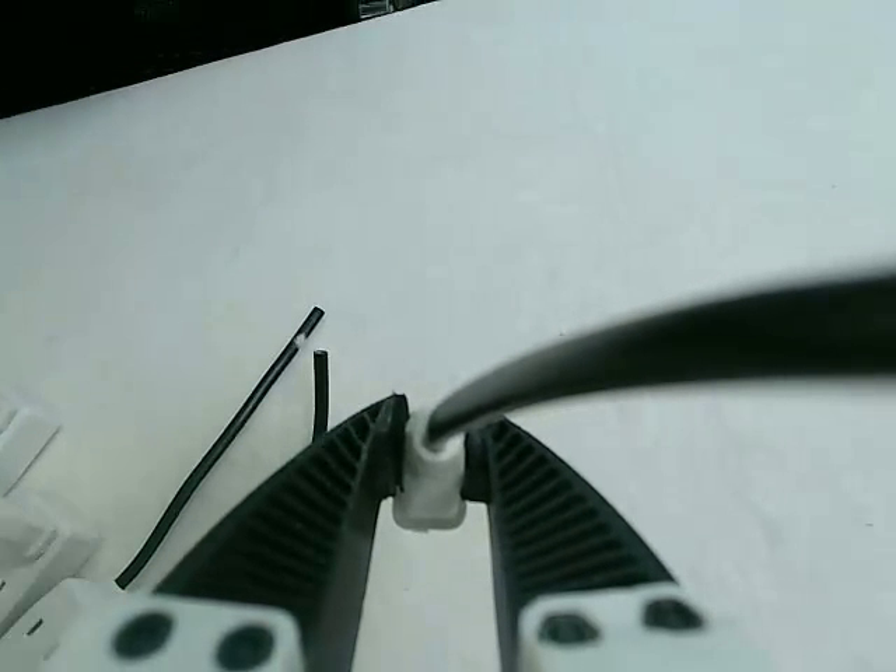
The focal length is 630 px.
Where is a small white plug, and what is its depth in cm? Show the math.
Pixel: (429, 490)
Edges: (403, 468), (464, 478)
Span in the image = √((464 − 403)² + (478 − 468)²) = 62 px
Physical span ≈ 1.2 cm
Distance = focal length × physical span / span in the image = 630 × 1.2 / 62 = 12.2 cm
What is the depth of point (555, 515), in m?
0.098
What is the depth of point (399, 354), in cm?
26.0
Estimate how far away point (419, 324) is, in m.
0.264
